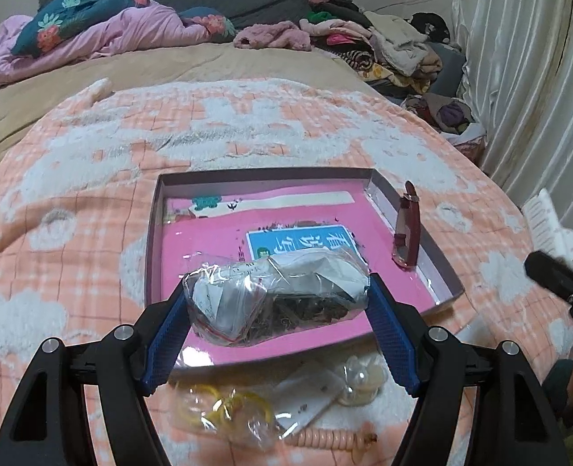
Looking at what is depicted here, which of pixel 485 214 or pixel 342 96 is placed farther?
pixel 342 96

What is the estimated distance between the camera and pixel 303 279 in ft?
0.34

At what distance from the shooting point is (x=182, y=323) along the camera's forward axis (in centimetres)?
9.3

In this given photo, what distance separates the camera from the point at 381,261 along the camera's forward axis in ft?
1.02

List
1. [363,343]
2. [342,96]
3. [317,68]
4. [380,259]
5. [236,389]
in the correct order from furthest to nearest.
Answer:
1. [317,68]
2. [342,96]
3. [380,259]
4. [363,343]
5. [236,389]

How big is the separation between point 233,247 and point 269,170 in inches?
4.57

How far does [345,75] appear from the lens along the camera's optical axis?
0.98 m

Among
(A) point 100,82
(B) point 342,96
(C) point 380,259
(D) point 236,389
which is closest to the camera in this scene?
(D) point 236,389

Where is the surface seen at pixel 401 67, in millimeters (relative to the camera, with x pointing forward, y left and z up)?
(1396, -737, 1024)

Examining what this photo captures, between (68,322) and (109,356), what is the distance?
20.5 centimetres

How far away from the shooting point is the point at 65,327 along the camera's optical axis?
0.18m

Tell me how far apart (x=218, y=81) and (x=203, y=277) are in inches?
28.82

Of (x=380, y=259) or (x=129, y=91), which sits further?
(x=129, y=91)

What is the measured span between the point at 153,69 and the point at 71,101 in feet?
1.25

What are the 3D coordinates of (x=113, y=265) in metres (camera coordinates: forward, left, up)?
(0.242, 0.178, -0.037)

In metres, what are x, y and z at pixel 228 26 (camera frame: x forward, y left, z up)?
(1.144, 0.305, 1.101)

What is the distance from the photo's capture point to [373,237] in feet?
1.11

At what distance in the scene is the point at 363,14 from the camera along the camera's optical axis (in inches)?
56.12

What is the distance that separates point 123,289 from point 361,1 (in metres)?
2.42

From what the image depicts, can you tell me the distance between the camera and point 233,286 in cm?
10.0

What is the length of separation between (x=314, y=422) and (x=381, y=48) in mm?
1856

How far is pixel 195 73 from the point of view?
2.411 ft

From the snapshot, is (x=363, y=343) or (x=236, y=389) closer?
(x=236, y=389)
